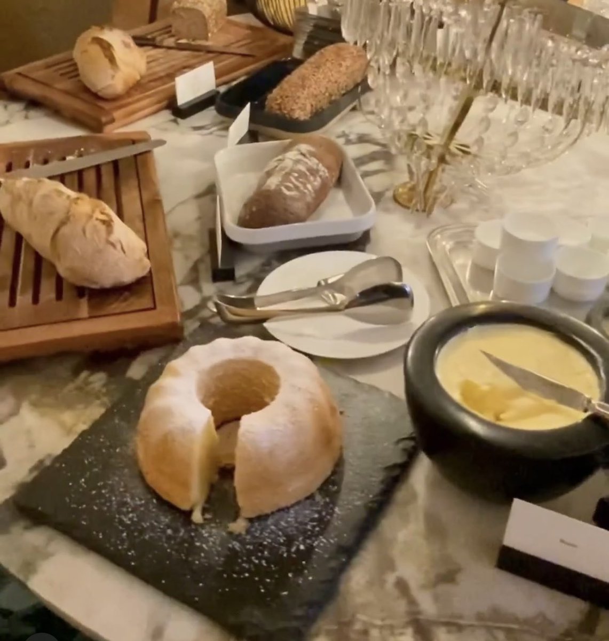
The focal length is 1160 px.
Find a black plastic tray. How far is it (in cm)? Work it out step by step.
Location: (266, 86)
Edges: (218, 95), (353, 103)
Size in the image = sqrt((353 - 218)**2 + (103 - 95)**2) = 135 px
Actual size ~ 21.4 cm
Depth = focal length * actual size / size in the image = 1160 * 21.4 / 135 = 183.9 cm
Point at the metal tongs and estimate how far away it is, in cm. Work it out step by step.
Location: (332, 297)
Edges: (217, 310), (409, 287)
Size in the image = sqrt((409 - 217)**2 + (310 - 287)**2) = 193 px
Actual size ~ 23.2 cm
Depth = focal length * actual size / size in the image = 1160 * 23.2 / 193 = 139.4 cm
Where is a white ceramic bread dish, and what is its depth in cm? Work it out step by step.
Location: (310, 233)
Edges: (216, 182), (372, 224)
Size in the image = sqrt((372 - 216)**2 + (224 - 182)**2) = 162 px
Actual size ~ 22.2 cm
Depth = focal length * actual size / size in the image = 1160 * 22.2 / 162 = 159.0 cm
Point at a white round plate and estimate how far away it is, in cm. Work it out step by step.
Location: (338, 324)
Edges: (257, 291), (413, 330)
Size in the image = sqrt((413 - 257)**2 + (330 - 291)**2) = 161 px
Actual size ~ 19.1 cm
Depth = focal length * actual size / size in the image = 1160 * 19.1 / 161 = 137.6 cm
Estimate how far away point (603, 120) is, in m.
1.461
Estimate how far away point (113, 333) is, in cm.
132.2
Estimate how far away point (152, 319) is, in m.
1.336
